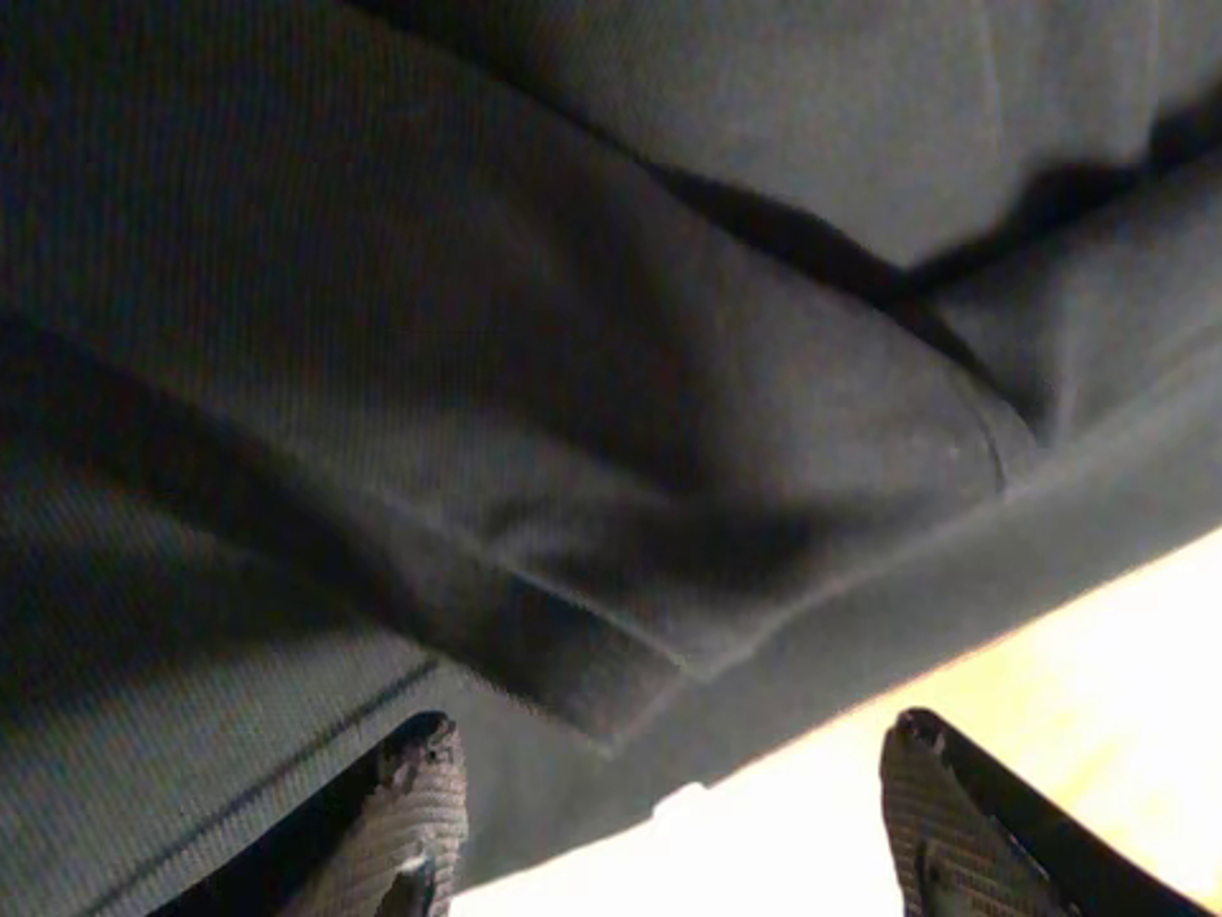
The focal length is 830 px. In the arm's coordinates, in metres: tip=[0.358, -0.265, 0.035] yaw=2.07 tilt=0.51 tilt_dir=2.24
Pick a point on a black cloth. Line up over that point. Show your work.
Black cloth: pixel (378, 429)
Going straight down, the gripper lands at: (577, 634)
Gap right in the picture ≈ -0.023 m
Gap up in the picture ≈ 0.034 m
Picture right, in the arm's axes = (cos(yaw), sin(yaw)) = (cos(2.07), sin(2.07)) = (-0.479, 0.878)
Picture up, in the arm's axes = (-sin(yaw), cos(yaw)) = (-0.878, -0.479)
Move = gap right × picture right + gap up × picture up = -0.023 × (-0.479, 0.878) + 0.034 × (-0.878, -0.479) = (-0.019, -0.036) m
Goal = tip + move = (0.358, -0.265) + (-0.019, -0.036) = (0.339, -0.301) m
Length of the move = √((-0.019)² + (-0.036)²) = 0.041 m
Lined up already (within 0.02 m)? 0.041 ≥ 0.02, so no
